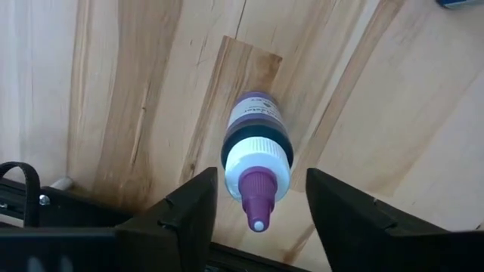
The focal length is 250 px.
What is the full left/right, up/down, forward/back move of the jaws toward the purple bottle @ (255, 143), in cm?
left by 0.5 centimeters, up by 1.9 centimeters, back by 0.4 centimeters
